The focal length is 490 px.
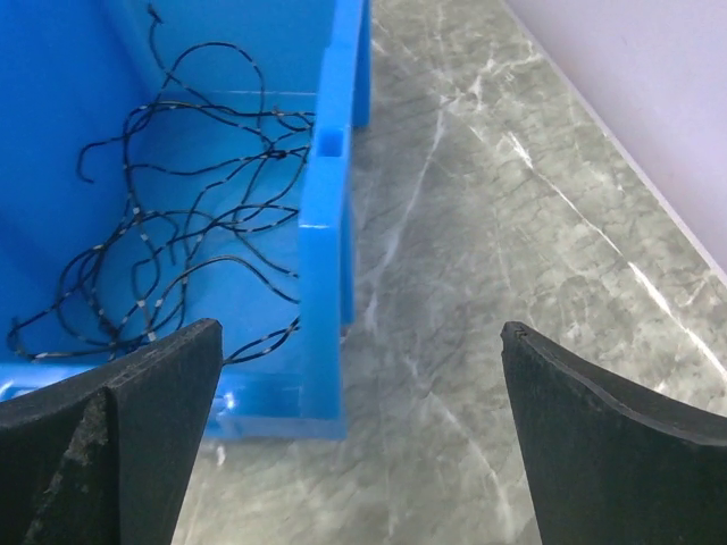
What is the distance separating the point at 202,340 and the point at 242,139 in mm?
194

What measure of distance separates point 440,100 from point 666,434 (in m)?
0.29

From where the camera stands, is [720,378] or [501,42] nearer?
[720,378]

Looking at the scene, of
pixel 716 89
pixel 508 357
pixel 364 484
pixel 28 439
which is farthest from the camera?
pixel 716 89

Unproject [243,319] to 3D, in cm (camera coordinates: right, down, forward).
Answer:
(-5.7, 2.2, 23.7)

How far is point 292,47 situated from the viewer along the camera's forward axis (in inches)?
11.45

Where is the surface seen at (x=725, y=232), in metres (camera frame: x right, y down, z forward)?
(0.206, -0.023, 0.272)

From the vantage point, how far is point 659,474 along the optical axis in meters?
0.06

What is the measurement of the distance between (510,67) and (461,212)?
139mm

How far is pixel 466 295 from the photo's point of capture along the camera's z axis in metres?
0.25

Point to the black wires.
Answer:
[195,227]

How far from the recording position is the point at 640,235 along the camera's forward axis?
26.4cm

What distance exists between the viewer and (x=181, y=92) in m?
0.31

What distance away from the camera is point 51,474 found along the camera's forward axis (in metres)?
0.07

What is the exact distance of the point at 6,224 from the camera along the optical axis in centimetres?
20.0

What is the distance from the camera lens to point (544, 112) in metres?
0.32

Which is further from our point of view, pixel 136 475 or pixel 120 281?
pixel 120 281

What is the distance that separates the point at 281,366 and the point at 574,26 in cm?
33.1

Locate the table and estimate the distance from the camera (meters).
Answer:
[525, 227], 0.269 meters
